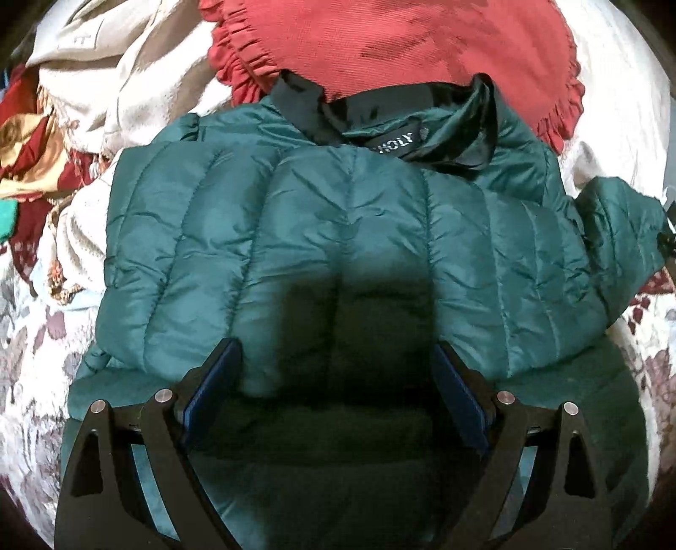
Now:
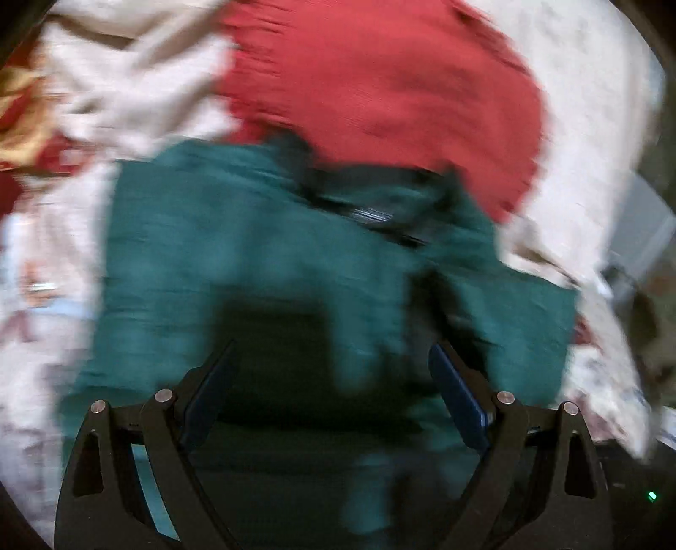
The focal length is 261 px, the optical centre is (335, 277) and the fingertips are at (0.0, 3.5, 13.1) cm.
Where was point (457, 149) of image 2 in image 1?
[476, 60]
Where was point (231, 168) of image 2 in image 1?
[233, 129]
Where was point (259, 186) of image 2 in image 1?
[262, 139]
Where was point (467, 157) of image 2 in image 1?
[491, 68]
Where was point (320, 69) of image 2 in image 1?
[291, 9]
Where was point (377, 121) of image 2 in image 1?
[373, 43]
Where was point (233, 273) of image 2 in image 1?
[243, 229]
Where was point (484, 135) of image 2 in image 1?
[502, 42]
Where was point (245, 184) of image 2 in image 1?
[247, 139]
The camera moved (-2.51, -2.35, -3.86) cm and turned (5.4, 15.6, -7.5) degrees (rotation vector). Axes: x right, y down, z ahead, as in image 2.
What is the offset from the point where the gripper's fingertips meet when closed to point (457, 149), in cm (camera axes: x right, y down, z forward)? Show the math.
In image 1: (476, 60)
Lens distortion: too large to triangulate
Depth by eye ≈ 21.7 cm
Right of the camera ≈ 12.2 cm
Down from the camera ≈ -12.8 cm
Offset = (right, down, depth) − fingertips = (12.2, -12.8, 21.7) − (0.0, 3.5, 13.1) = (12.2, -16.3, 8.6) cm
Would closing now pinch that exact spot? no
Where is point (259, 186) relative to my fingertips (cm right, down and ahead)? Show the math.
In image 1: (262, 139)
Lens distortion: significant, but it mostly cancels in the depth
Corrected for the turn = (262, 139) rotated by (-5.4, -15.6, 7.5) degrees = (202, 143)
Disparity in x = 202 − 259 = -57 px
Pixels from centre = 202 − 335 = -133 px
Depth = (focal length × move right − pixels from centre × move ahead) ÷ disparity = (261 × (-2.51) − (-133) × (-3.86)) ÷ (-57) = (-655.11 − 513.38) ÷ (-57) = -1168.49 ÷ (-57) = 20.5 cm
Right of the camera ≈ -6.4 cm
Down from the camera ≈ -7.6 cm
Offset = (right, down, depth) − fingertips = (-6.4, -7.6, 20.5) − (0.0, 3.5, 13.1) = (-6.4, -11.1, 7.4) cm
Would closing now pinch that exact spot? no
